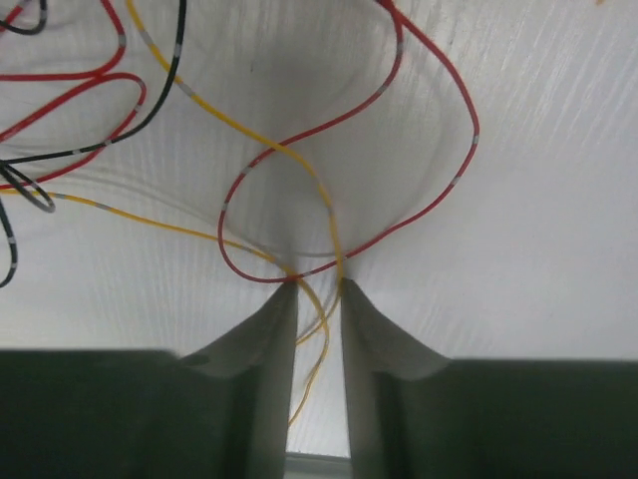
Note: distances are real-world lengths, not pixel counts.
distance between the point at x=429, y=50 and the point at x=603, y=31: 5.0 cm
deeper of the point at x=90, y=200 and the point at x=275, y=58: The point at x=90, y=200
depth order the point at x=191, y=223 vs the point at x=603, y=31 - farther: The point at x=191, y=223
